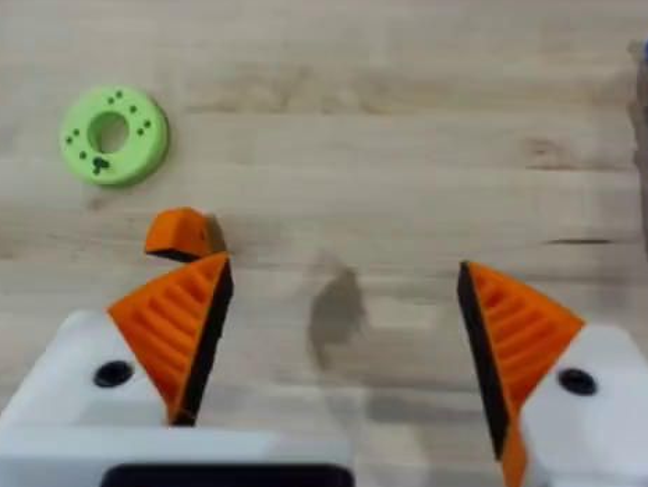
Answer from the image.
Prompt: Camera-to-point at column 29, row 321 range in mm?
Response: 437 millimetres

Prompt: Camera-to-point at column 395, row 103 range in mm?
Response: 430 millimetres

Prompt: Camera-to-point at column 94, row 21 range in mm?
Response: 470 millimetres

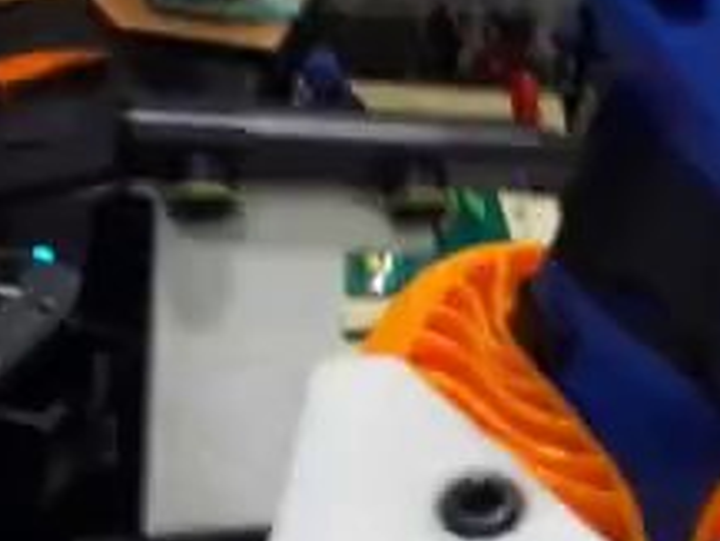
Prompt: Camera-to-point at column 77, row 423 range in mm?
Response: 453 millimetres

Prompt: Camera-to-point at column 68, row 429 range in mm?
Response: 446 millimetres

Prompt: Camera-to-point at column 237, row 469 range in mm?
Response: 377 millimetres

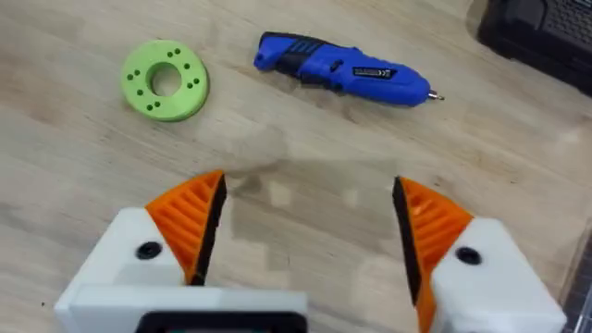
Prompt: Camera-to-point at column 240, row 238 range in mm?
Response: 392 millimetres

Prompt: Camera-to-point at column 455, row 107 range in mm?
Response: 432 millimetres

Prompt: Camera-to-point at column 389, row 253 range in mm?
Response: 414 millimetres

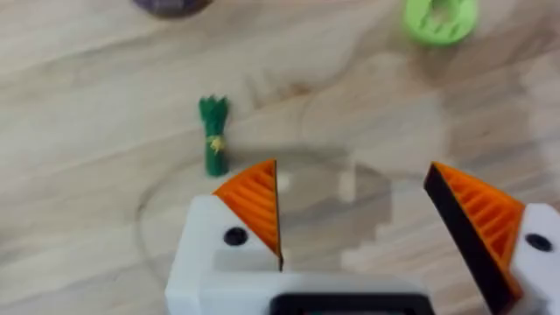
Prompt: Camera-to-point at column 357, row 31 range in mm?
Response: 411 millimetres

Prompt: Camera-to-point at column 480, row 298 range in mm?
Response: 399 millimetres

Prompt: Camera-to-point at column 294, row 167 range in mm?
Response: 399 millimetres

